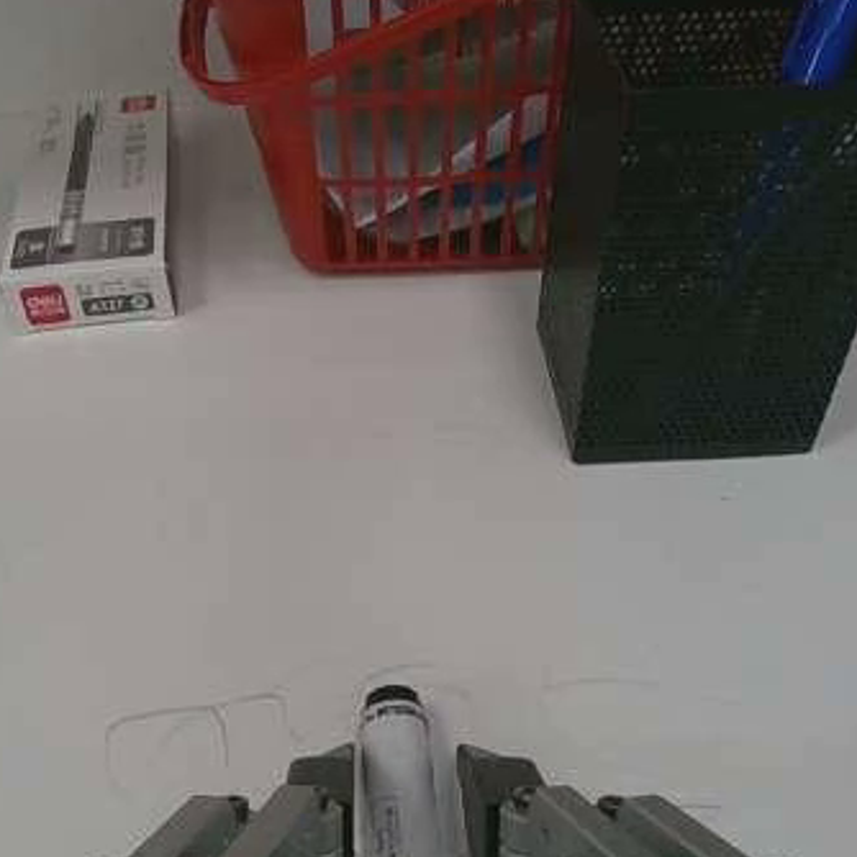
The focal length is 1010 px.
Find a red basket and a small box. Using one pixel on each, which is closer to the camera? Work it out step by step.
Red basket: pixel (398, 52), depth ~ 29.6 cm
Small box: pixel (83, 260), depth ~ 34.2 cm
Comparison: 29.6 < 34.2
Closer: red basket
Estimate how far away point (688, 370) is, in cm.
27.2
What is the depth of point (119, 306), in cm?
35.0
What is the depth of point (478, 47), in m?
0.292
